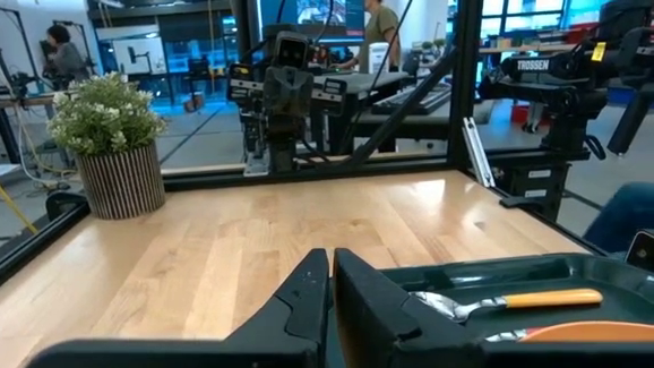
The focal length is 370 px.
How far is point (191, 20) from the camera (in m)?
4.59
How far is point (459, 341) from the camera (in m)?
0.06
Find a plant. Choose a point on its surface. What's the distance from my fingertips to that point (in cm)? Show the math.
Where the fingertips would meet: pixel (328, 271), depth ≈ 11.0 cm
Plant: pixel (104, 123), depth ≈ 55.4 cm
Ahead = object depth - fingertip depth = 55.4 - 11.0 = 44.4 cm
Right of the fingertips ≈ -29.9 cm
Down from the fingertips ≈ -14.6 cm
Straight-line distance = √(ahead² + right² + down²) = √(44.4² + (-29.9)² + (-14.6)²) = 55.5 cm
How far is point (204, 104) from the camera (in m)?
4.93
